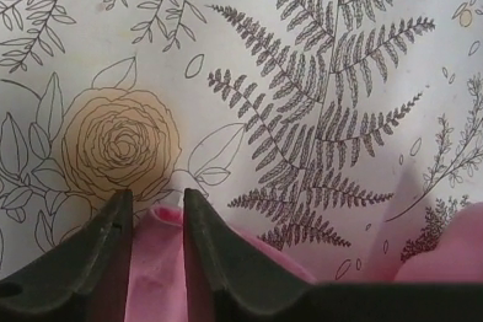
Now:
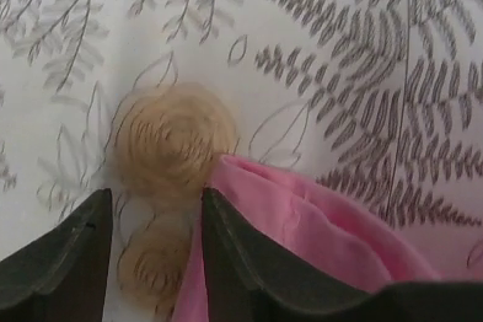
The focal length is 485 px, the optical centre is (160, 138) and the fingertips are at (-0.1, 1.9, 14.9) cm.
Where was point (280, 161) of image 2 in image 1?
[213, 176]
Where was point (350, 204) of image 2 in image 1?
[263, 221]
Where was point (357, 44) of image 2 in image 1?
[289, 81]
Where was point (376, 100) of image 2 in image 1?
[296, 132]
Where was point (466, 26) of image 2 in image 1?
[367, 82]
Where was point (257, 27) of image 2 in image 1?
[214, 48]
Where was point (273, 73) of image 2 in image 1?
[220, 93]
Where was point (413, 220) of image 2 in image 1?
[305, 239]
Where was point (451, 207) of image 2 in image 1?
[333, 229]
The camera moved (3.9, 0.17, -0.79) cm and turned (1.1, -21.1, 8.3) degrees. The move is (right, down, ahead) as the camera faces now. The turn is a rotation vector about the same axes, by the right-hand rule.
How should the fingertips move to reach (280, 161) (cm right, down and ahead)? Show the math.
Match in image 1: (213, 176)
Lens distortion: small
Without the rotation = (213, 176) rotated by (-1.1, 21.1, -8.3) degrees = (417, 167)
Disparity in x = 417 - 280 = 137 px
Pixels from centre = 417 - 160 = 257 px
Depth = (focal length * move right - pixels from centre * move ahead) / disparity = (485 * 3.9 - 257 * (-0.79)) / 137 = (1891.5 - (-203.03)) / 137 = 2094.53 / 137 = 15.3 cm
Right of the camera = (x - centre x) * depth / focal length = (280 - 160) * 15.3 / 485 = 3.8 cm
Down from the camera = (y - centre y) * depth / focal length = (161 - 138) * 15.3 / 485 = 0.7 cm
Offset = (right, down, depth) - fingertips = (3.8, 0.7, 15.3) - (-0.1, 1.9, 14.9) = (3.9, -1.2, 0.4) cm
Between the fingers? maybe
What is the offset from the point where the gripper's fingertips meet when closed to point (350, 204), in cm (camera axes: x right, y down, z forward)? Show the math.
Match in image 1: (263, 221)
Lens distortion: small
Without the rotation = (263, 221) rotated by (-1.1, 21.1, -8.3) degrees = (491, 213)
Disparity in x = 491 - 350 = 141 px
Pixels from centre = 491 - 160 = 331 px
Depth = (focal length * move right - pixels from centre * move ahead) / disparity = (485 * 3.9 - 331 * (-0.79)) / 141 = (1891.5 - (-261.49)) / 141 = 2152.99 / 141 = 15.3 cm
Right of the camera = (x - centre x) * depth / focal length = (350 - 160) * 15.3 / 485 = 6.0 cm
Down from the camera = (y - centre y) * depth / focal length = (204 - 138) * 15.3 / 485 = 2.1 cm
Offset = (right, down, depth) - fingertips = (6.0, 2.1, 15.3) - (-0.1, 1.9, 14.9) = (6.1, 0.2, 0.4) cm
Between the fingers? no
